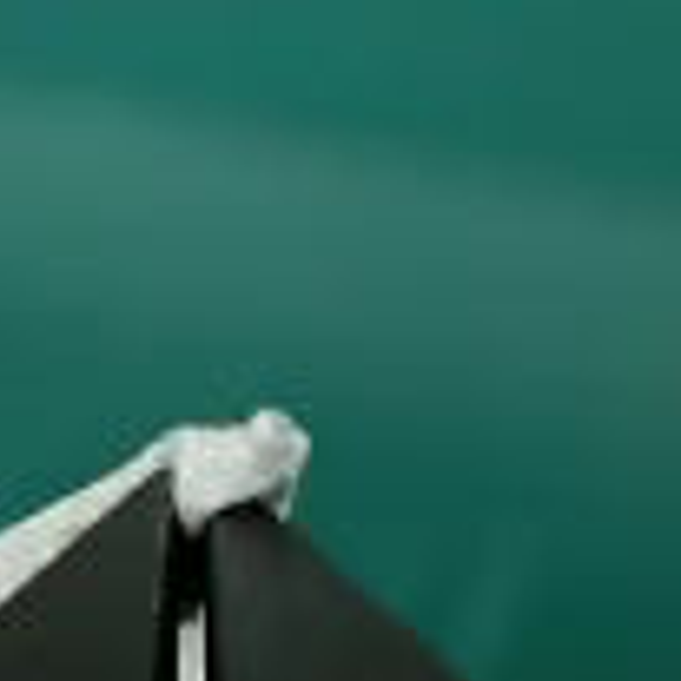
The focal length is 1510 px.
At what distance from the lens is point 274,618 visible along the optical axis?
12.7 cm

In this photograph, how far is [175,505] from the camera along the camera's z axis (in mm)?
155

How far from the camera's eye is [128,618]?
12.6cm

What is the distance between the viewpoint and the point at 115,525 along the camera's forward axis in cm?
14.8

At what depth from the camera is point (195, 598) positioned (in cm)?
15.3

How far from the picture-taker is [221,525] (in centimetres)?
14.8

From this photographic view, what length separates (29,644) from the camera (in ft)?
0.392

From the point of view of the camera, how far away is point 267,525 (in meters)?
0.151

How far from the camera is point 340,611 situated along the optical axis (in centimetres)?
12.9
